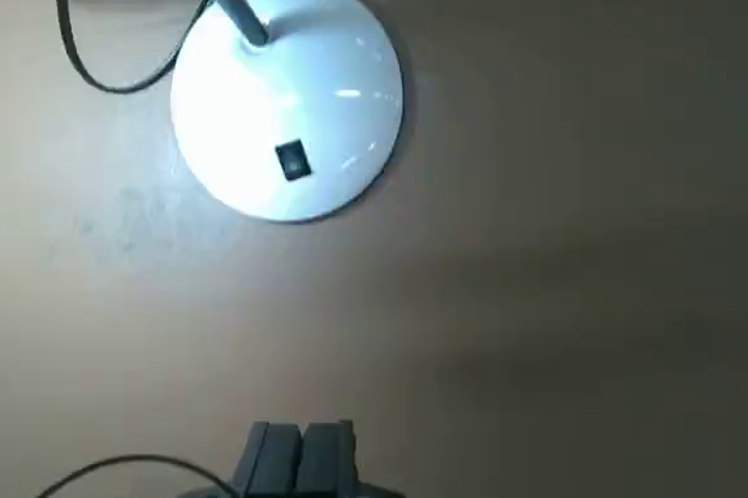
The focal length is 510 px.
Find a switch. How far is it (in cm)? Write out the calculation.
Location: (294, 161)
Edge pixels: (287, 143), (299, 176)
Apparent span = √((299 − 287)² + (176 − 143)²) = 35 px
True span ≈ 1.9 cm
Depth = focal length × true span ÷ apparent span = 510 × 1.9 ÷ 35 = 27.7 cm
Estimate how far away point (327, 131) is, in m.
0.297
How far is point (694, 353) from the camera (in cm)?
30.1
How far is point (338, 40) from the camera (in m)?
0.287
